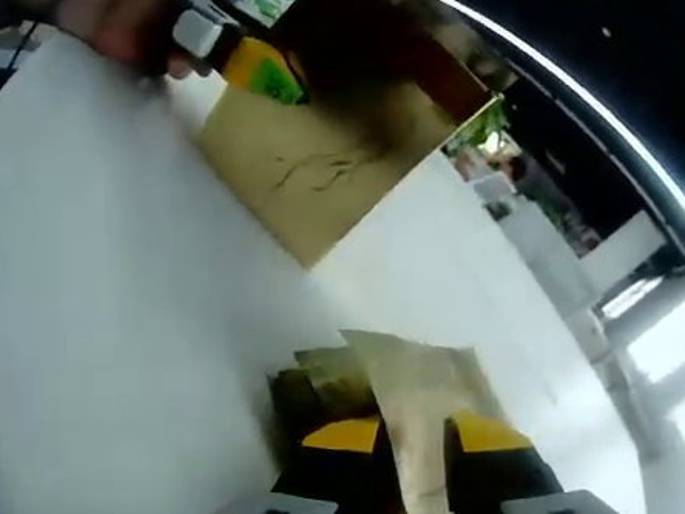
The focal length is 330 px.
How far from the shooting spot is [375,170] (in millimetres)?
174

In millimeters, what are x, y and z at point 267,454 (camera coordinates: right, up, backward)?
(-36, -82, -119)

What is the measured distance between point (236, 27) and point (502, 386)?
0.38 meters

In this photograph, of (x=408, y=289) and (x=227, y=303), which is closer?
(x=227, y=303)

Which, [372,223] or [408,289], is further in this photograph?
[372,223]

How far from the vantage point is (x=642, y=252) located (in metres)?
3.79

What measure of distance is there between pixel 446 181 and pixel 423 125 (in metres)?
0.74

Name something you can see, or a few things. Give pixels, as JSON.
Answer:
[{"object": "mask", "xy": [425, 425]}]

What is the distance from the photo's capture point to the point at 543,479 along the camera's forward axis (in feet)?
0.18

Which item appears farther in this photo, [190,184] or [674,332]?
[674,332]

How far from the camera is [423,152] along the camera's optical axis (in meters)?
0.16

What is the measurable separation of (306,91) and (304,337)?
0.14 metres

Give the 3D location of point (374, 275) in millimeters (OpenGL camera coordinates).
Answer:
(26, -15, -272)

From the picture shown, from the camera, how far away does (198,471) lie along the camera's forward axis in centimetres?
9.6

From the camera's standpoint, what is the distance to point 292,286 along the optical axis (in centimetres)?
19.9

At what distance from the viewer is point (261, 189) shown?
20.4 cm

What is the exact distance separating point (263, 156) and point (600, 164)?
6.04 m

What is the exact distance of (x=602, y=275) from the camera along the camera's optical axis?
4250 mm
